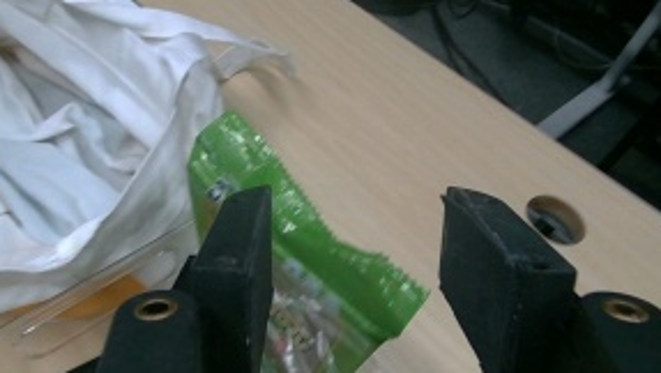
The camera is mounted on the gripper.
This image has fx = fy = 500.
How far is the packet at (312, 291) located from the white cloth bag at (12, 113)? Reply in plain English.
approx 0.307 metres
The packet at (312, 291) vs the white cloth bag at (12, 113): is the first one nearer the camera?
Yes
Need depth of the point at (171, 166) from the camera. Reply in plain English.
The point at (171, 166) sits about 0.256 metres away.
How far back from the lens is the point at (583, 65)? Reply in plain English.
1.623 metres, roughly.
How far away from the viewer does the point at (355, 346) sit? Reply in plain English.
Approximately 0.180 metres.
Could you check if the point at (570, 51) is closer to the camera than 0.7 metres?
No
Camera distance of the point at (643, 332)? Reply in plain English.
0.061 metres from the camera.
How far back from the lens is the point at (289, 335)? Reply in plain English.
I'd estimate 0.217 metres.
